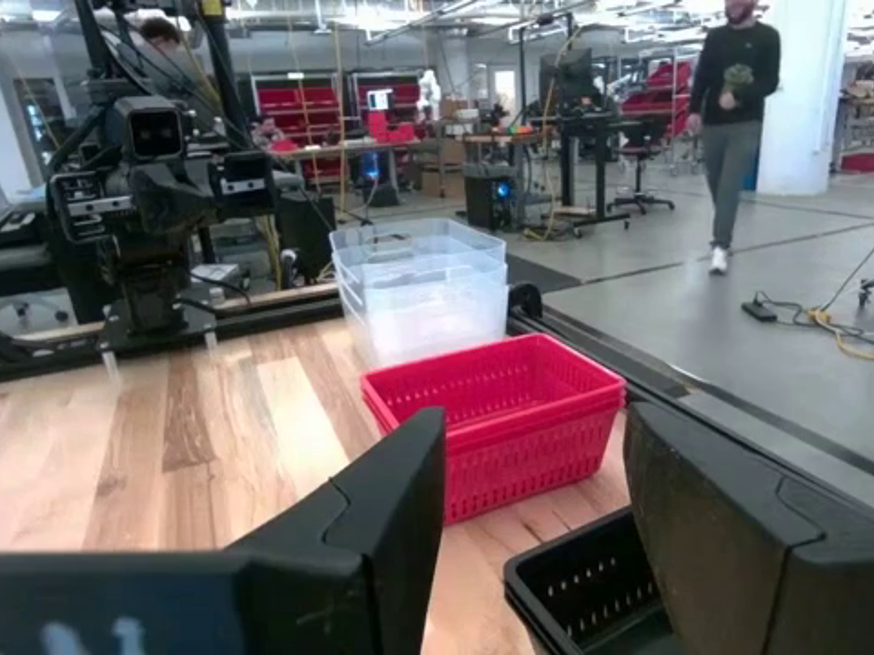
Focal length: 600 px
**Question:** How far are you from the black basket @ (583, 597)? Measure from the fingertips.
**Answer:** 19.0cm from the fingertips.

**Question:** How far does the red basket @ (538, 381) sit from the gripper fingertips?
**Answer:** 36.5cm away.

